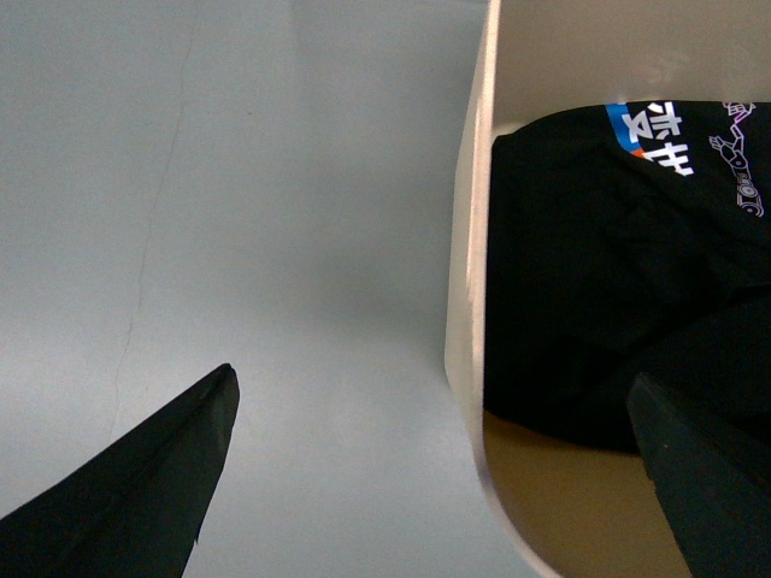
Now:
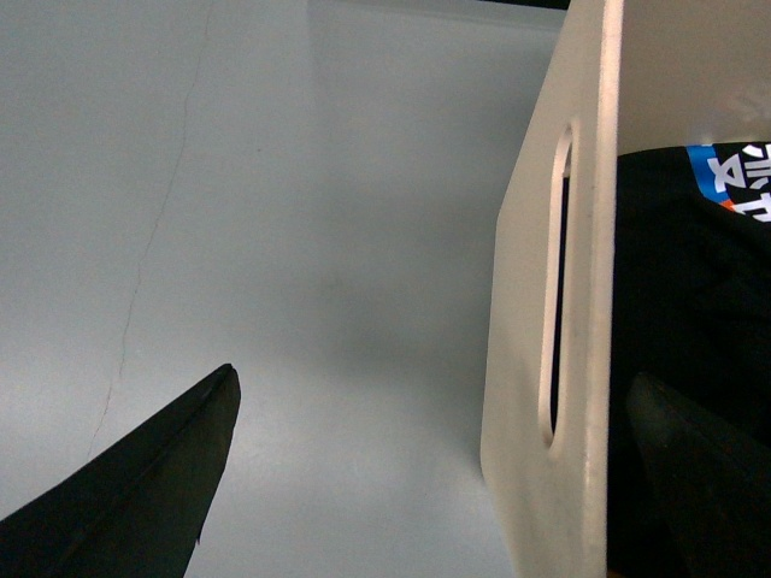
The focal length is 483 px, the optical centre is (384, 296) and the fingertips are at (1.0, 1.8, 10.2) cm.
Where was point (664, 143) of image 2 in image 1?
[589, 102]
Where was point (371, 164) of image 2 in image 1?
[349, 131]
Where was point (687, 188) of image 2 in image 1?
[605, 141]
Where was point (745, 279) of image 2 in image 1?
[649, 212]
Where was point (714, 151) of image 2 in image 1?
[627, 108]
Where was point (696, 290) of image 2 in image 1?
[611, 221]
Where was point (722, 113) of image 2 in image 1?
[633, 77]
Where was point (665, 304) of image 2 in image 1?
[587, 232]
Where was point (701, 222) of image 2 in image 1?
[615, 167]
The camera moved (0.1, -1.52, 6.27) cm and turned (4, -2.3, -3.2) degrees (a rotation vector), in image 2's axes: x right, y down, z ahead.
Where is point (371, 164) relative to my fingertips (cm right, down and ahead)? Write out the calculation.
In image 1: (349, 131)
Lens distortion: small
With the camera's turn undone = (349, 131) rotated by (-4, 2.3, 3.2) degrees = (377, 167)
Shift in x = 377 - 371 = 6 px, too small to triangulate
Depth: about 33.4 cm
Right of the camera = (x - centre x) * depth / focal length = (371 - 384) * 33.4 / 483 = -0.9 cm
Down from the camera = (y - centre y) * depth / focal length = (164 - 296) * 33.4 / 483 = -9.1 cm
From the fingertips = (right, down, depth) - fingertips = (-0.9, -9.1, 33.4) - (1.0, 1.8, 10.2) = (-1.9, -10.9, 23.2) cm
Between the fingers? no
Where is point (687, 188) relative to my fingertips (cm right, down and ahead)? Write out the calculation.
In image 1: (605, 141)
Lens distortion: small
With the camera's turn undone = (605, 141) rotated by (-4, 2.3, 3.2) degrees = (632, 188)
Shift in x = 632 - 687 = -55 px
Pixels from centre = 632 - 384 = 248 px
Depth = (focal length * move right - pixels from centre * move ahead) / shift = (483 * 0.1 - 248 * 6.27) / (-55) = (48.3 - 1554.96) / (-55) = -1506.66 / (-55) = 27.4 cm
Right of the camera: about 17.4 cm
Down from the camera: about -6.2 cm
From the fingertips = (right, down, depth) - fingertips = (17.4, -6.2, 27.4) - (1.0, 1.8, 10.2) = (16.4, -8.0, 17.2) cm
Between the fingers? no
